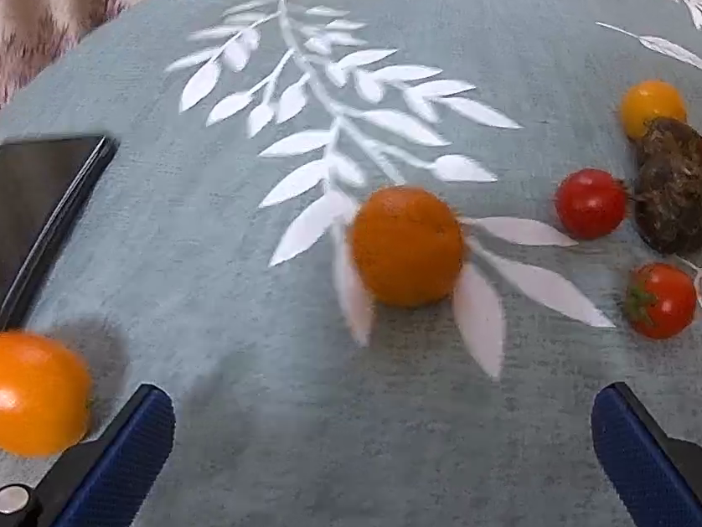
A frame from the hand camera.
Suppose the brown rough-skinned fruit at pixel (x=674, y=197) is to be moved into the small orange at pixel (x=405, y=230)'s column of the photo. Is the needed shift toward the right? no
Dragging the mouse pointer from the small orange at pixel (x=405, y=230) to the brown rough-skinned fruit at pixel (x=674, y=197) in this image, which way would it move, left or right? right
